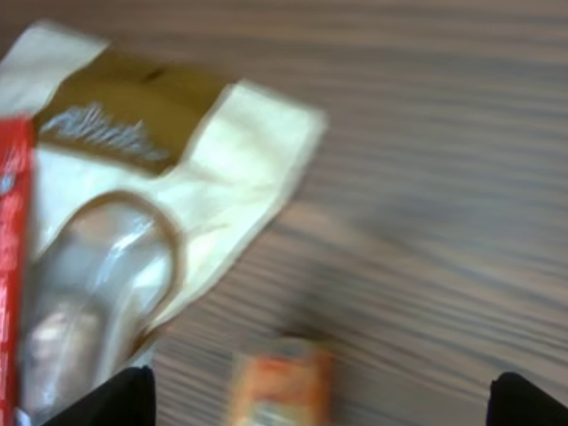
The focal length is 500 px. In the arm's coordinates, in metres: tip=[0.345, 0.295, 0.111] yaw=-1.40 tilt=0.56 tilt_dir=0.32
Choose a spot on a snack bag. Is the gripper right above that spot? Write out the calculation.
Snack bag: at (174, 146)
Going straight down, the gripper lands at: (354, 330)
Offset right in the image ≈ -0.074 m
Offset up in the image ≈ 0.077 m
Image right, in the arm's axes = (cos(yaw), sin(yaw)) = (cos(-1.40), sin(-1.40)) = (0.170, -0.985)
Image up, in the arm's axes = (-sin(yaw), cos(yaw)) = (0.985, 0.170)
Move = offset right × image right + offset up × image up = -0.074 × (0.170, -0.985) + 0.077 × (0.985, 0.170) = (0.063, 0.086) m
Goal = tip + move = (0.345, 0.295) + (0.063, 0.086) = (0.408, 0.381) m
Distance to move = √(0.063² + 0.086²) = 0.107 m
Lined up (within 0.02 m)? 0.107 ≥ 0.02, so no
